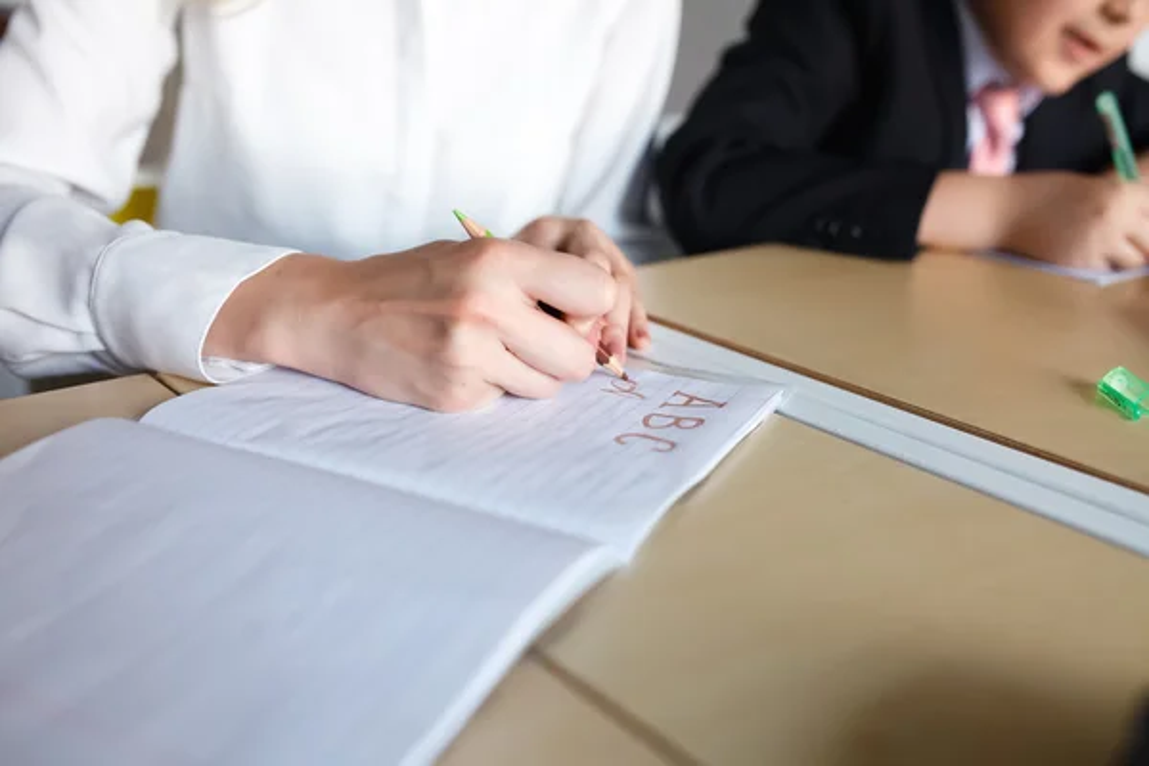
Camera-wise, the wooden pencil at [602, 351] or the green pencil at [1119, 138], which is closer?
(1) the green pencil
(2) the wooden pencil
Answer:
2
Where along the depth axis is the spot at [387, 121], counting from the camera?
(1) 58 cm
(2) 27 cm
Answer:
1
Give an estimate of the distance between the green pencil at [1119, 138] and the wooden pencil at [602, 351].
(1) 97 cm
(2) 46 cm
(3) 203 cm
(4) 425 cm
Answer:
2
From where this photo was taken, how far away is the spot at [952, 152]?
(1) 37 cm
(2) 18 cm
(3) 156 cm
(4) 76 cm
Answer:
4
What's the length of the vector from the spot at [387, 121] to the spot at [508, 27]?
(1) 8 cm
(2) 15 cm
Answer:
1
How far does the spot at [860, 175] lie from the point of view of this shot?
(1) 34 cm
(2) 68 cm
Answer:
2
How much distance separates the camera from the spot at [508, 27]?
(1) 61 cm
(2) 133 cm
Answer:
1
